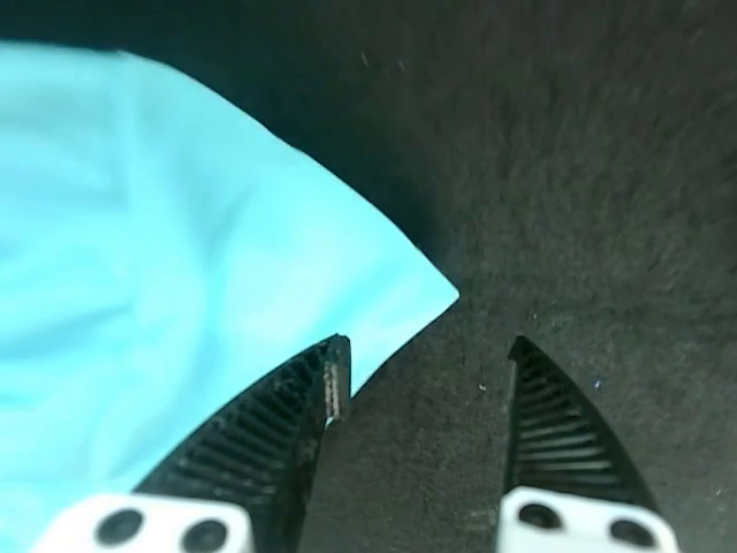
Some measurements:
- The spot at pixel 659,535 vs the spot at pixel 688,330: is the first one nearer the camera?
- Yes.
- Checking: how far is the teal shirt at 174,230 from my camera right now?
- I'd estimate 14.3 cm.
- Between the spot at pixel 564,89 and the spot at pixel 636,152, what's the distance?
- Just about 2.6 cm.
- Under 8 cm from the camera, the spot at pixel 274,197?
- No.
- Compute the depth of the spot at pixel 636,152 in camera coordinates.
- Depth: 13.6 cm.
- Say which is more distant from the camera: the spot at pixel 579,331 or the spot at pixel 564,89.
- The spot at pixel 579,331 is the more distant one.
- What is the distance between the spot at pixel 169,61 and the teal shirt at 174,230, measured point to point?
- Just about 4.3 cm.
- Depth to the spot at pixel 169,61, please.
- It's about 13.2 cm away.
